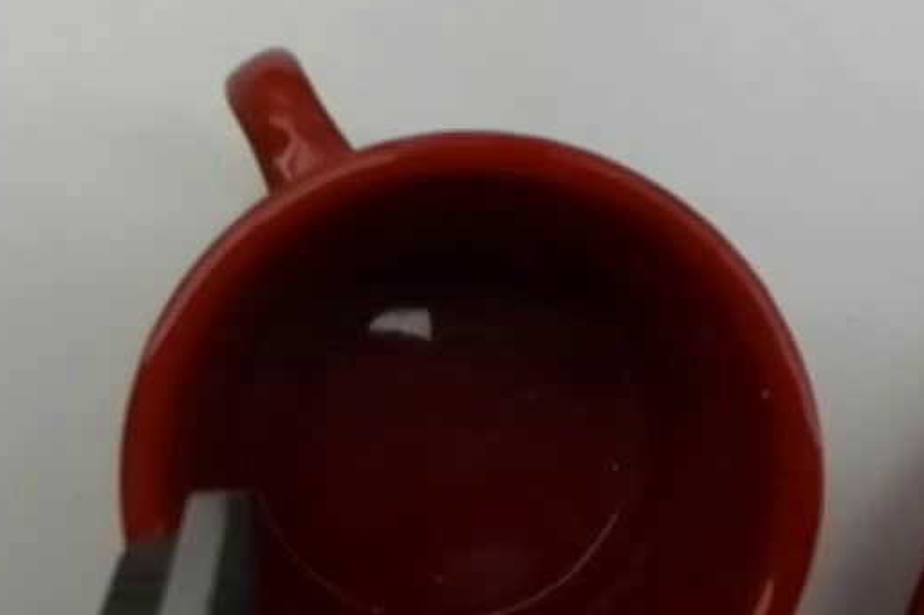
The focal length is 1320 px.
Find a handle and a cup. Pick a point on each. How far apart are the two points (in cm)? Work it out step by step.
Handle: pixel (295, 139), depth ≈ 19.0 cm
Cup: pixel (471, 365), depth ≈ 25.0 cm
Difference across the image ≈ 4.3 cm
Depth difference = 25.0 - 19.0 = 6.0 cm
Straight-line distance = √(difference across the image² + depth difference²) = √(4.3² + 6.0²) = 7.4 cm
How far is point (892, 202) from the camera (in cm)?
24.8
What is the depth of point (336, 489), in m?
0.252
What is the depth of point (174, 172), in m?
0.253
